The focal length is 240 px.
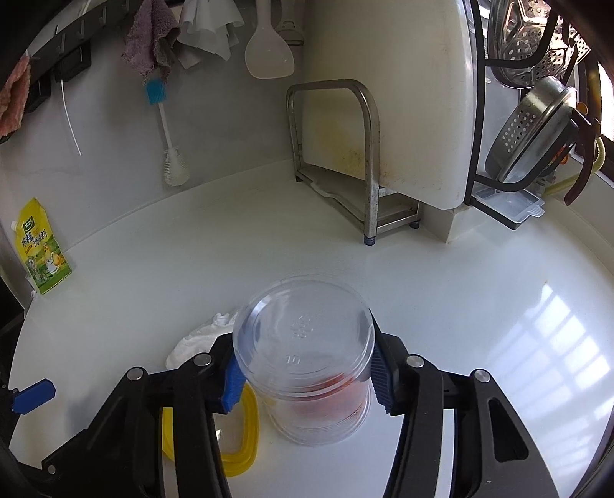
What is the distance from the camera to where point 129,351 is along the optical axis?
0.546 ft

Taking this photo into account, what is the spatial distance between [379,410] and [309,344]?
9.0 cm

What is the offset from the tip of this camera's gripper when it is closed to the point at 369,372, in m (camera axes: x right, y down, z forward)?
(0.024, 0.011, -0.040)

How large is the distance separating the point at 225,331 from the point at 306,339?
0.10 metres

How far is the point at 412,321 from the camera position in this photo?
6.79 inches

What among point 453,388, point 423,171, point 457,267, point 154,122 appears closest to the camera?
point 453,388

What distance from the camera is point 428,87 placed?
4.49 inches

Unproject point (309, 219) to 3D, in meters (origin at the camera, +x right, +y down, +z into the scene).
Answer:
(0.001, -0.054, 0.299)

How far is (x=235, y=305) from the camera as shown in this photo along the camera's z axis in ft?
0.67

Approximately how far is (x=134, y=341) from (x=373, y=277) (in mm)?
243

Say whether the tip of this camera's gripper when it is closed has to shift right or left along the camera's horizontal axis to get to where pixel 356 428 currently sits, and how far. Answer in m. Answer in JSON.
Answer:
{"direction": "right", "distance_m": 0.029}

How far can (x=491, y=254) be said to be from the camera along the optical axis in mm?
216

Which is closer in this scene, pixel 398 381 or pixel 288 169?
pixel 398 381

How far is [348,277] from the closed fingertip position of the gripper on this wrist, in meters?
0.10

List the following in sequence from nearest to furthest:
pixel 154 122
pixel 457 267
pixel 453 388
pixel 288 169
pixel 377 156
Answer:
pixel 453 388, pixel 377 156, pixel 457 267, pixel 154 122, pixel 288 169

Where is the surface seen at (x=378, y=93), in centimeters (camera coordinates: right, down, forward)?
(5.7, -13.8, 15.1)

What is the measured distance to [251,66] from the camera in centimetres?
22.3

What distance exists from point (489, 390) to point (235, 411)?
0.483 ft

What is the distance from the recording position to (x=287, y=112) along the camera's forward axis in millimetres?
325

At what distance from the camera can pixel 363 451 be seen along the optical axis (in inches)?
4.16

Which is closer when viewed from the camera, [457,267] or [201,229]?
[457,267]

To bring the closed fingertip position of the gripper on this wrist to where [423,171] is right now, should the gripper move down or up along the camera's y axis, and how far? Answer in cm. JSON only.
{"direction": "up", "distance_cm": 10.3}

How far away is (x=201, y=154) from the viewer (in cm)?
32.1

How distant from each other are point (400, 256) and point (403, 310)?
2.73 inches

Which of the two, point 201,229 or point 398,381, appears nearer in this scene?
point 398,381

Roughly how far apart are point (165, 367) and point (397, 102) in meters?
0.28

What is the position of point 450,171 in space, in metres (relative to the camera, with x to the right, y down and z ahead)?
(0.097, -0.062, 0.132)
